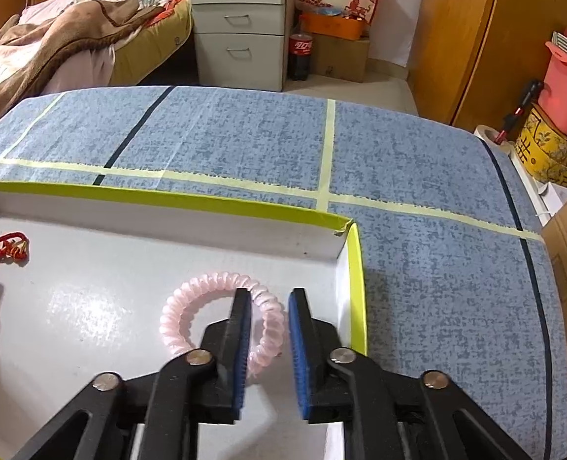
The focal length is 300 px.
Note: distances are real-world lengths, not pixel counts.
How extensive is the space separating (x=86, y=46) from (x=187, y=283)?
812 millimetres

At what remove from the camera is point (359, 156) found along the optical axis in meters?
0.209

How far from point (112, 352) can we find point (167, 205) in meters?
0.078

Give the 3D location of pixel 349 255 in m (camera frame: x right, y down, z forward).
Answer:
(0.029, 0.011, 0.133)

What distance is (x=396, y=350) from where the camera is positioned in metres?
0.130

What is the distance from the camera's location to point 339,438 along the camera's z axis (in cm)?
9.6

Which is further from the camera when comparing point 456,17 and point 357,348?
point 456,17

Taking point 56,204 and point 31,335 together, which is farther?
point 56,204

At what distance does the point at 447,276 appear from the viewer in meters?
0.154

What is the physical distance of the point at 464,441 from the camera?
0.050 meters

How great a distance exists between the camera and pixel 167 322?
12.4cm

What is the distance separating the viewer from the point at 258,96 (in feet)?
0.819

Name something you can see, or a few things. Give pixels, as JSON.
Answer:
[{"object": "pink coil hair tie", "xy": [188, 297]}]

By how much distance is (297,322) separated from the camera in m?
0.101

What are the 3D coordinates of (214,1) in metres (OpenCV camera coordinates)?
(-0.256, -0.882, 0.904)

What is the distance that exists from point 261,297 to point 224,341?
0.049 meters

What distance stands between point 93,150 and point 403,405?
255 mm

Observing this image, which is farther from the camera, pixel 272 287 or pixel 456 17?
pixel 456 17
